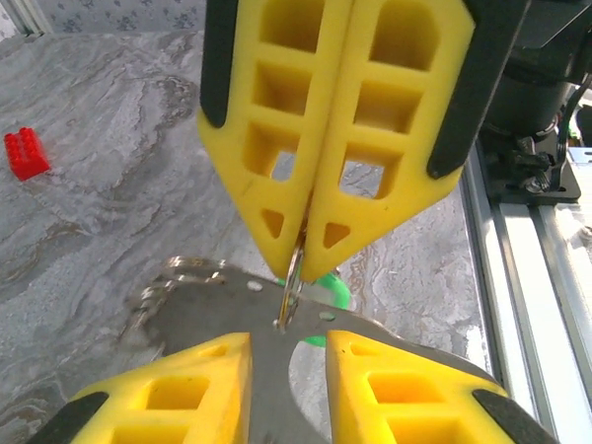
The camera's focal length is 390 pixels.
how much further does the gripper need to advance to be level with the red block at <25, 152>
Round it. Spell it out.
thirty-two centimetres
Need the left-right offset of the red block at <25, 152> wrt the fingertips. Round it. Spell it out.
left by twenty-eight centimetres
